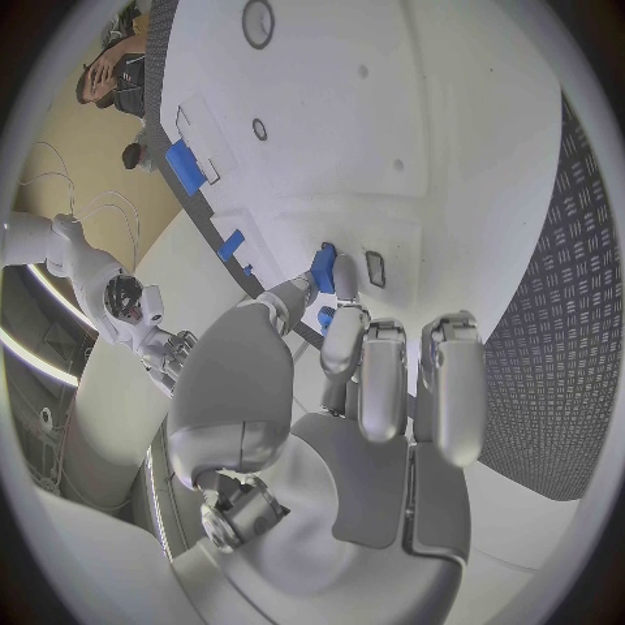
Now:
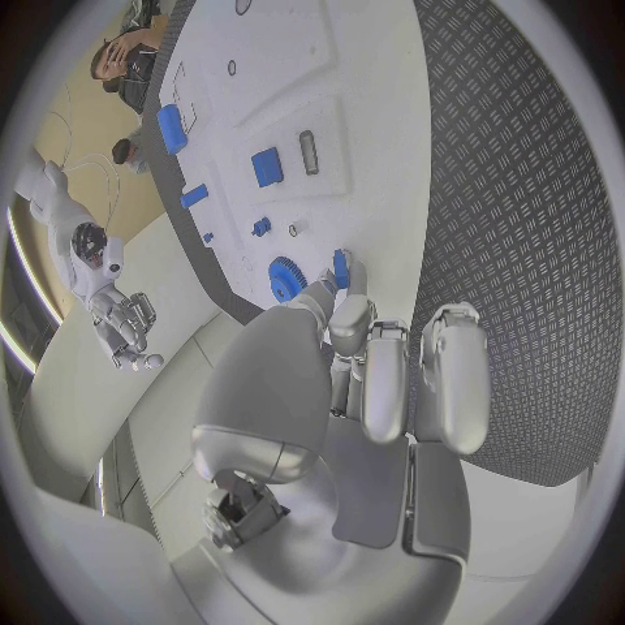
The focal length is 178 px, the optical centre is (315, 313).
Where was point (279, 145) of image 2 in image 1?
[337, 244]
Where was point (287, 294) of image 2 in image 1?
hidden
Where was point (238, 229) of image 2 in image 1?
[284, 275]
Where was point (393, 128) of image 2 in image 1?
[474, 289]
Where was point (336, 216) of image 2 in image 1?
[397, 319]
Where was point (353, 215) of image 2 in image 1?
[413, 324]
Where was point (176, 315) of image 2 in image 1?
[209, 300]
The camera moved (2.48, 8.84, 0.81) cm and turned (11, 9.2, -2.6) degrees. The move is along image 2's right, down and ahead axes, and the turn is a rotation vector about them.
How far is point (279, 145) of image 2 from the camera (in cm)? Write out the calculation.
In image 1: (337, 244)
Lens distortion: too large to triangulate
Depth ≈ 11.1 cm
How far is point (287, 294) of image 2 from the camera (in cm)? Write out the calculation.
In image 1: hidden, so can't triangulate
Depth ≈ 19.5 cm
